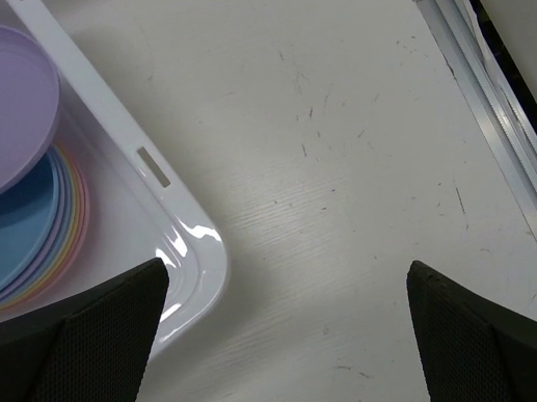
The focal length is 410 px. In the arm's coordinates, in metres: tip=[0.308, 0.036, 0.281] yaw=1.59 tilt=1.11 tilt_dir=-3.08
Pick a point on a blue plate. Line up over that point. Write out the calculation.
Blue plate: pixel (9, 226)
Where the gripper would land: (314, 299)
Gap right in the picture: about -0.284 m
Gap up in the picture: about 0.061 m
Picture right, in the arm's axes = (cos(yaw), sin(yaw)) = (cos(1.59), sin(1.59)) = (-0.019, 1.000)
Picture up, in the arm's axes = (-sin(yaw), cos(yaw)) = (-1.000, -0.019)
Move = gap right * picture right + gap up * picture up = -0.284 * (-0.019, 1.000) + 0.061 * (-1.000, -0.019) = (-0.056, -0.285) m
New position = tip + move = (0.308, 0.036) + (-0.056, -0.285) = (0.252, -0.249) m
Distance to move = sqrt((-0.056)^2 + (-0.285)^2) = 0.290 m
Already lined up (within 0.02 m)? 0.290 >= 0.02, so no
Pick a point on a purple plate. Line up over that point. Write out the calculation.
Purple plate: pixel (15, 79)
Where the gripper would land: (314, 299)
Gap right in the picture: about -0.294 m
Gap up in the picture: about 0.207 m
Picture right, in the arm's axes = (cos(yaw), sin(yaw)) = (cos(1.59), sin(1.59)) = (-0.019, 1.000)
Picture up, in the arm's axes = (-sin(yaw), cos(yaw)) = (-1.000, -0.019)
Move = gap right * picture right + gap up * picture up = -0.294 * (-0.019, 1.000) + 0.207 * (-1.000, -0.019) = (-0.201, -0.298) m
New position = tip + move = (0.308, 0.036) + (-0.201, -0.298) = (0.107, -0.262) m
Distance to move = sqrt((-0.201)^2 + (-0.298)^2) = 0.359 m
Already lined up (within 0.02 m)? 0.359 >= 0.02, so no
